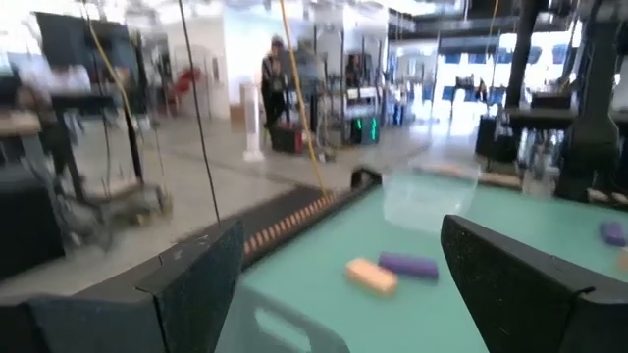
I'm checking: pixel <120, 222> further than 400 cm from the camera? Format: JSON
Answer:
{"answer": false}
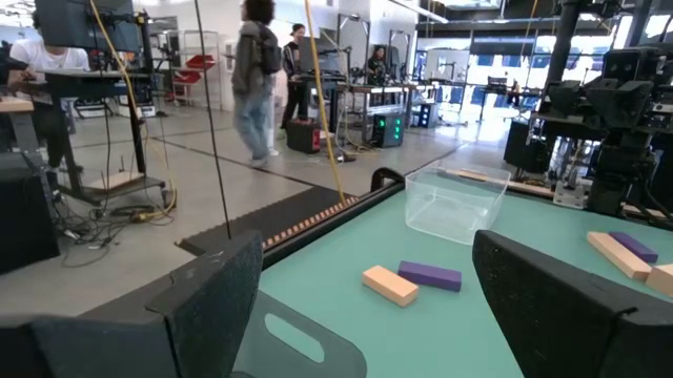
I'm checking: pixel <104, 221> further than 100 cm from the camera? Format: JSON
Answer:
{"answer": true}
